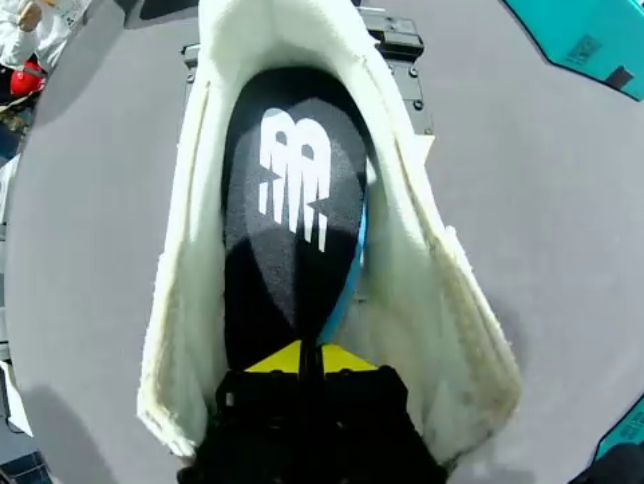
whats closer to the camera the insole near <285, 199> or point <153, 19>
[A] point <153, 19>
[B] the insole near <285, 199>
B
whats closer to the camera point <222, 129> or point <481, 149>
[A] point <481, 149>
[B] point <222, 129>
B
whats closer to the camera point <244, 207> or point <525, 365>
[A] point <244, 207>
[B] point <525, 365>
A
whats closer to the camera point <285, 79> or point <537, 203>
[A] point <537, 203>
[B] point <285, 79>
B
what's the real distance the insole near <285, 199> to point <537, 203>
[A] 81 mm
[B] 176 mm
B
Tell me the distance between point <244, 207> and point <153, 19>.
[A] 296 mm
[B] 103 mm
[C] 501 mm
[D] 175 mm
A
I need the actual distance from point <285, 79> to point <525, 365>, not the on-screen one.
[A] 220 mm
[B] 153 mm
A
